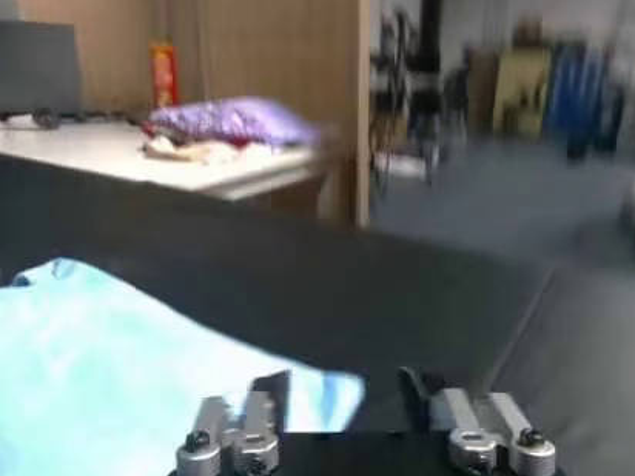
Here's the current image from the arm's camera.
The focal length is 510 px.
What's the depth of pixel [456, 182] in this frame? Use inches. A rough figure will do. 145 inches
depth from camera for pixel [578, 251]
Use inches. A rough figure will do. 96 inches
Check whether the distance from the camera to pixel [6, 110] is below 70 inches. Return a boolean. true
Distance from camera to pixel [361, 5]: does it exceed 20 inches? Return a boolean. true
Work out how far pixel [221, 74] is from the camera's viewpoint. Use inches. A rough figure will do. 60 inches
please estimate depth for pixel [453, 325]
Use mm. 331 millimetres
